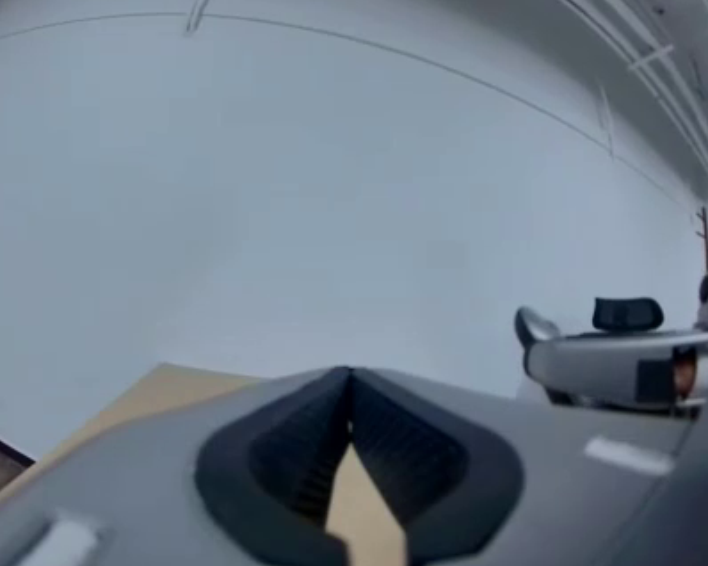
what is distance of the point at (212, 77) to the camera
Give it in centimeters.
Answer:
It's about 71 centimeters away.
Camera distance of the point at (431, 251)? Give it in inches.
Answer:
Roughly 37 inches from the viewpoint.
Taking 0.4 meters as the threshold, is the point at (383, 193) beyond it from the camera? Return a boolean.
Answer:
true
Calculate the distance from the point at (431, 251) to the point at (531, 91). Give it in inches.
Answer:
About 45 inches, straight-line.
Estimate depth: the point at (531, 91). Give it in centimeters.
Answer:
The point at (531, 91) sits about 108 centimeters away.
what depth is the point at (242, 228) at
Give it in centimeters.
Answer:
Approximately 78 centimeters.
